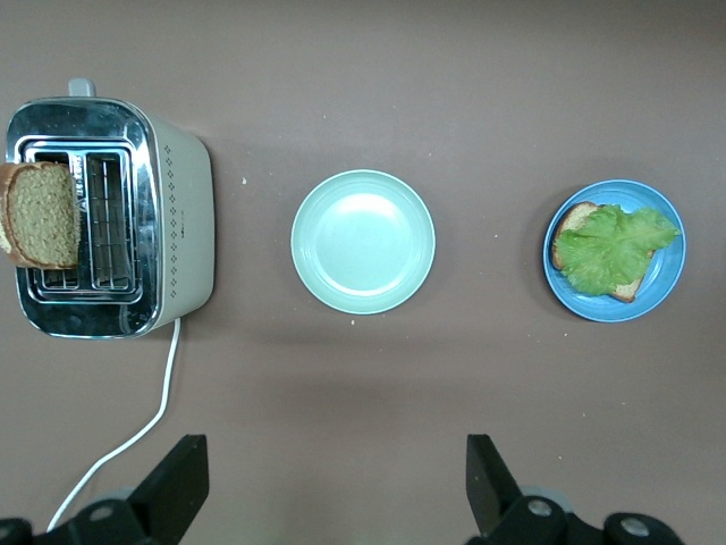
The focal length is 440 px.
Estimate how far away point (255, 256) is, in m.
0.634
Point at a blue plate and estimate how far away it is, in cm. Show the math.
Position in the image: (633, 195)
Edges: (549, 283), (680, 218)
Apparent size = √((680 − 549)² + (283 − 218)²) = 146 px
Real size ≈ 20.0 cm
Depth = focal length × real size / apparent size = 440 × 20.0 / 146 = 60.3 cm
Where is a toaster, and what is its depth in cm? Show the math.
Position in the image: (140, 170)
Edges: (104, 98), (121, 337)
Apparent size = √((121 − 104)² + (337 − 98)²) = 240 px
Real size ≈ 24.4 cm
Depth = focal length × real size / apparent size = 440 × 24.4 / 240 = 44.7 cm
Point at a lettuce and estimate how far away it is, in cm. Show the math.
Position in the image: (604, 254)
Edges: (567, 276), (663, 215)
Apparent size = √((663 − 567)² + (276 − 215)²) = 114 px
Real size ≈ 15.1 cm
Depth = focal length × real size / apparent size = 440 × 15.1 / 114 = 58.3 cm
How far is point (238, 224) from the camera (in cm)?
62.8
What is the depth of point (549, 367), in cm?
65.0
